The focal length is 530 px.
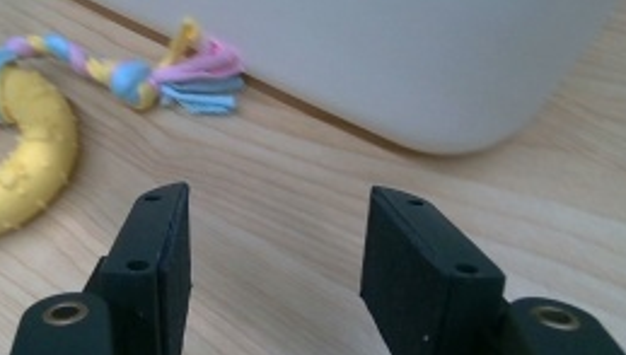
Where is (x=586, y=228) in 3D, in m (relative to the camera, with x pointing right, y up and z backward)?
(0.086, -0.017, -0.181)

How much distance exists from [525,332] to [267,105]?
146 millimetres

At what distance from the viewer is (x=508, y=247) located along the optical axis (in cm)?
17.5

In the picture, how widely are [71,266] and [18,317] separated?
22mm

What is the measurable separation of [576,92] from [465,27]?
9.0 cm

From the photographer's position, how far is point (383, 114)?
177 millimetres

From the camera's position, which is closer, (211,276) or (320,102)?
(211,276)

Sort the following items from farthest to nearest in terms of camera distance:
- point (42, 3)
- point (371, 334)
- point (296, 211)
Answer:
point (42, 3)
point (296, 211)
point (371, 334)

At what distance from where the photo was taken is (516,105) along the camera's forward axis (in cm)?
16.7

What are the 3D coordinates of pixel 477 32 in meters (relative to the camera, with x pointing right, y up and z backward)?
(0.041, 0.037, -0.144)

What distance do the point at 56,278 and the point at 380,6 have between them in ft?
0.418

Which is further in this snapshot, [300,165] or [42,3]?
[42,3]

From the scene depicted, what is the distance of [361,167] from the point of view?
0.617 feet

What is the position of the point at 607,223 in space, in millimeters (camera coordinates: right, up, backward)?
(93, -15, -183)

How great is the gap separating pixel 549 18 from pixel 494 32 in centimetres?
1.2

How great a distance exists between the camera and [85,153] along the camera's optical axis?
184mm

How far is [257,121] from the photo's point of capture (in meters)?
0.196

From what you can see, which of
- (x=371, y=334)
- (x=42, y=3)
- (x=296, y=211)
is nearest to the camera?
(x=371, y=334)

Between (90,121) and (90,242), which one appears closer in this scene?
(90,242)

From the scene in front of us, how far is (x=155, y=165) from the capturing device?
0.601ft

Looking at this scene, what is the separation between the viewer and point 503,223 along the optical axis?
0.590 feet

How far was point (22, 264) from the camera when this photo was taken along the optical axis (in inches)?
6.26

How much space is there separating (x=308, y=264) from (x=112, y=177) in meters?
0.076
